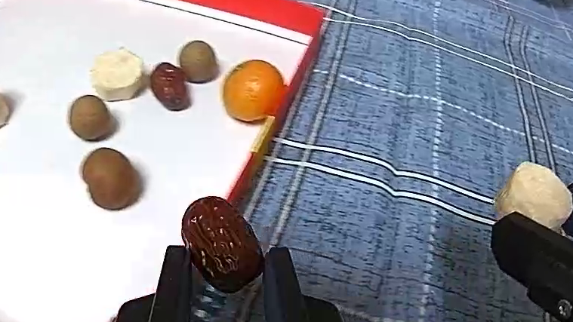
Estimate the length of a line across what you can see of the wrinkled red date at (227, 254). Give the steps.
Actual span ≈ 2.7 cm
Opposite edges: (195, 201), (247, 286)
Span in the image = √((247 - 195)² + (286 - 201)²) = 100 px
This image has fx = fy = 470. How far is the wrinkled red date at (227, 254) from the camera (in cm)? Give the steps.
Distance from the camera = focal length × actual span / span in the image = 470 × 2.7 / 100 = 12.7 cm
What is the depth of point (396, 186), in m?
0.223
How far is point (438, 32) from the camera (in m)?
0.334
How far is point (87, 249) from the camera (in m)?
0.184
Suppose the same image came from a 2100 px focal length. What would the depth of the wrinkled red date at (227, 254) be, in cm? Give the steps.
Distance from the camera = focal length × actual span / span in the image = 2100 × 2.7 / 100 = 56.7 cm
